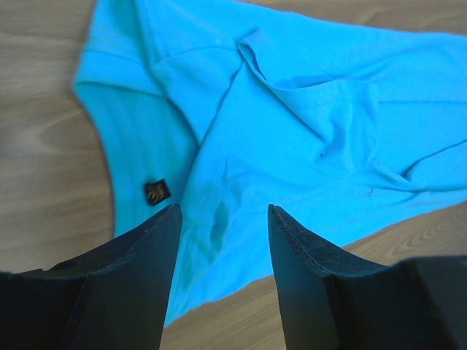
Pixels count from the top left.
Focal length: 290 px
From the image, the width of the small dark label is estimated at 1.7 cm.
The small dark label appears at a camera distance of 19.7 cm.
